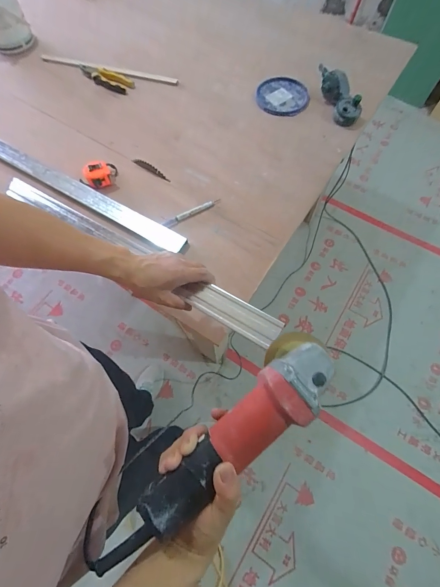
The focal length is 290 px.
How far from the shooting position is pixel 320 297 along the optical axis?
1432 mm

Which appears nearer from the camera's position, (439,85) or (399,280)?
(399,280)

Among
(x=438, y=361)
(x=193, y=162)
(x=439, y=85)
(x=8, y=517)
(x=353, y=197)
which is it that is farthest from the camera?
(x=439, y=85)

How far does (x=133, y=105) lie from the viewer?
34.05 inches

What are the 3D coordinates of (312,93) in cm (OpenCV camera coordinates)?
(28.2, -60.7, 87.1)

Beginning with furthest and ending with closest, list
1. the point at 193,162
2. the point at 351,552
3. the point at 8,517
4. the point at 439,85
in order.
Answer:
1. the point at 439,85
2. the point at 351,552
3. the point at 193,162
4. the point at 8,517

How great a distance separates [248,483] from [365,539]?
1.441ft

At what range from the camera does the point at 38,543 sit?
0.225 m

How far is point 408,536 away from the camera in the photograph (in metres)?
1.014

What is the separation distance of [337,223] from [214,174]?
1041 millimetres

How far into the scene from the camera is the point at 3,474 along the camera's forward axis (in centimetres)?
21.5

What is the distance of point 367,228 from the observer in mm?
1526

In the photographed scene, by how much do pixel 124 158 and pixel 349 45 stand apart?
81.2 cm

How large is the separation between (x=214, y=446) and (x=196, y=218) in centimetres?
54.4

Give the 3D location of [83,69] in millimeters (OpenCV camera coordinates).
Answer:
(-418, -685, 880)

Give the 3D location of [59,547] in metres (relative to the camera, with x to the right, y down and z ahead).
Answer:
(-0.137, 0.217, 0.245)

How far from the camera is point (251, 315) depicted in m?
0.444

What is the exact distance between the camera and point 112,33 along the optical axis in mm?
1019

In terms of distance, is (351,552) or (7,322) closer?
(7,322)

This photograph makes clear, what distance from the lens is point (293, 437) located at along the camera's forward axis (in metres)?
1.162

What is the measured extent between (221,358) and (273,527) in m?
0.641

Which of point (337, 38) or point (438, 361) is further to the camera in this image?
point (438, 361)

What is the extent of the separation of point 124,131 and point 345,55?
0.745 m
